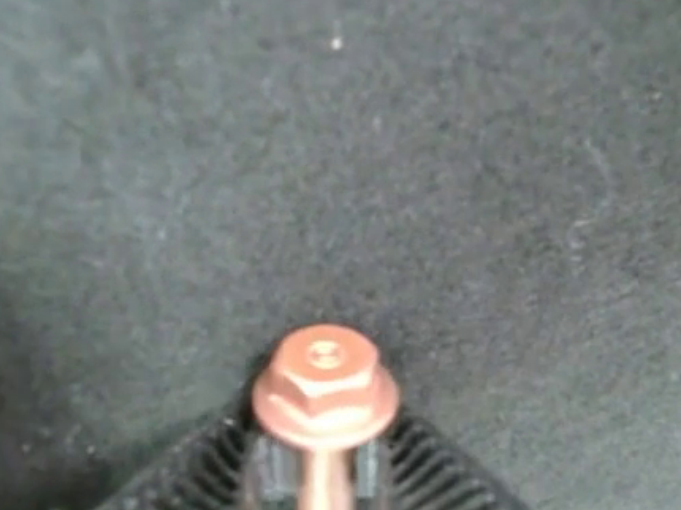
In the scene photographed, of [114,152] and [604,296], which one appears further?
[604,296]

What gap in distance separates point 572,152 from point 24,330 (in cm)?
9.1

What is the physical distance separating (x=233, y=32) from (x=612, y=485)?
0.125 m

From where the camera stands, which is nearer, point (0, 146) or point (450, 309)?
point (0, 146)

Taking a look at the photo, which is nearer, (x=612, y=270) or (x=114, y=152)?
(x=114, y=152)

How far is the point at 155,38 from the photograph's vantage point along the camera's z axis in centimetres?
9.7

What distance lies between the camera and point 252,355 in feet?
0.403

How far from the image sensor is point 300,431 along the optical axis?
106 millimetres

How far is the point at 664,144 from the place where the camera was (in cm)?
11.7

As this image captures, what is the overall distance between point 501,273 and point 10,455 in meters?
0.090

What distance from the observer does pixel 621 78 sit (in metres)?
0.110

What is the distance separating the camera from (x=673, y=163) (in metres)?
0.119

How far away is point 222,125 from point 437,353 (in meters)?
0.056

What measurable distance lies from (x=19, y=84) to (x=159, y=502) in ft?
0.186

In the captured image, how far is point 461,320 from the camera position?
127mm

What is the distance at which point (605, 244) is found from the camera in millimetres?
125

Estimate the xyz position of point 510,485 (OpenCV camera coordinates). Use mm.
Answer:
(37, 50, 150)

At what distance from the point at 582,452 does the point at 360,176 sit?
0.082 meters

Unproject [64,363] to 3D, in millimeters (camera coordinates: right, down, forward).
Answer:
(-44, 17, 117)

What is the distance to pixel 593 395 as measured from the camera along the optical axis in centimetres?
14.2

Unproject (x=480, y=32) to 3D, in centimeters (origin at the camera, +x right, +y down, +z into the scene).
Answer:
(2.0, -3.2, 10.3)
